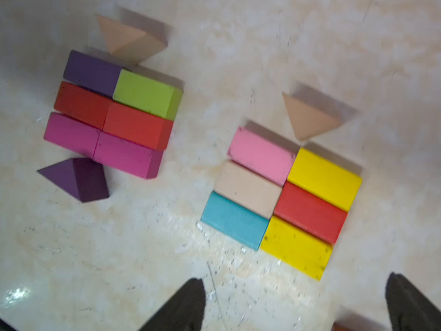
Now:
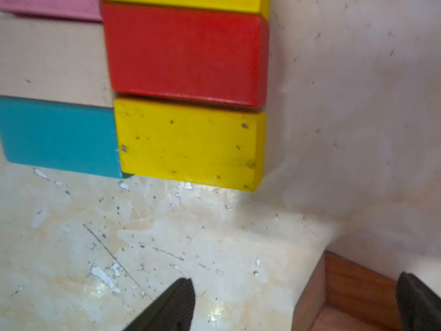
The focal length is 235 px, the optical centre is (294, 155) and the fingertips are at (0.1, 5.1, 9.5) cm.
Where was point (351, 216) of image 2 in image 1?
[357, 309]
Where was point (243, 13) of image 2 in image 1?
[341, 209]
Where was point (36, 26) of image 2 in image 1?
[253, 176]
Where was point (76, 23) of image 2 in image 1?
[271, 183]
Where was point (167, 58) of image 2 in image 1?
[304, 211]
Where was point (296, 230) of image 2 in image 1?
[325, 307]
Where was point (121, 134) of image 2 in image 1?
[268, 231]
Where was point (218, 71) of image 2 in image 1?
[323, 225]
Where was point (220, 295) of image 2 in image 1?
out of view
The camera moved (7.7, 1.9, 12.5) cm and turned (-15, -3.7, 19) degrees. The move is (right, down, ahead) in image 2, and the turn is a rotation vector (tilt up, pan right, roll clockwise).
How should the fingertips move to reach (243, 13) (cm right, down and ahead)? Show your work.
Same point in image 1: (341, 209)
Lens distortion: small
Without the rotation = (341, 209) rotated by (15, 3.7, -19) degrees = (361, 127)
Shift in x = 361 − 243 = 118 px
Pixels from centre = 361 − 294 = 67 px
Depth = (focal length × move right − pixels from centre × move ahead) ÷ shift = (235 × 7.7 − 67 × 12.5) ÷ 118 = (1809.5 − 837.5) ÷ 118 = 972 ÷ 118 = 8.2 cm
Right of the camera ≈ -1.8 cm
Down from the camera ≈ -4.7 cm
Offset = (right, down, depth) − fingertips = (-1.8, -4.7, 8.2) − (0.1, 5.1, 9.5) = (-1.9, -9.8, -1.3) cm
If I closed now, would that point be between the fingertips? no
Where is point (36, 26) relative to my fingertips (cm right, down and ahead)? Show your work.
Same point in image 1: (253, 176)
Lens distortion: small
Without the rotation = (253, 176) rotated by (15, 3.7, -19) degrees = (267, 125)
Shift in x = 267 − 36 = 231 px
Pixels from centre = 267 − 294 = -27 px
Depth = (focal length × move right − pixels from centre × move ahead) ÷ shift = (235 × 7.7 − (-27) × 12.5) ÷ 231 = (1809.5 − (-337.5)) ÷ 231 = 2147 ÷ 231 = 9.3 cm
Right of the camera ≈ -10.3 cm
Down from the camera ≈ -4.8 cm
Offset = (right, down, depth) − fingertips = (-10.3, -4.8, 9.3) − (0.1, 5.1, 9.5) = (-10.4, -9.9, -0.2) cm
If I closed now, would that point be between the fingertips? no
